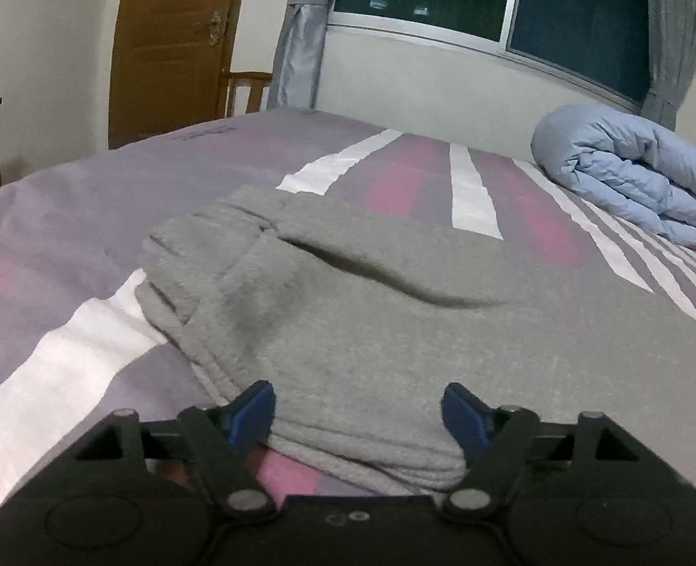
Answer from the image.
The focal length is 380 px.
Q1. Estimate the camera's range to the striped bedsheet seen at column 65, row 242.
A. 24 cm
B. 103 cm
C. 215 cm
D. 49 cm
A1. A.

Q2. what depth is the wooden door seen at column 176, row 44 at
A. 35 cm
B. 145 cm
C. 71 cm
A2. B.

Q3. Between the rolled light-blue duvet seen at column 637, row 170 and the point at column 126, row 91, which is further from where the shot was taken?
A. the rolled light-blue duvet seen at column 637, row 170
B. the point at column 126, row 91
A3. B.

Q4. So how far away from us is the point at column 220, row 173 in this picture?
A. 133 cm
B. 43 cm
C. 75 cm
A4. B.

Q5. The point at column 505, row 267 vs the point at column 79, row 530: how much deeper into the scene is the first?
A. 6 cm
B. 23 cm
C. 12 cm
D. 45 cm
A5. B.

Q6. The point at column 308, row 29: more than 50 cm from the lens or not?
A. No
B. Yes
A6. B.

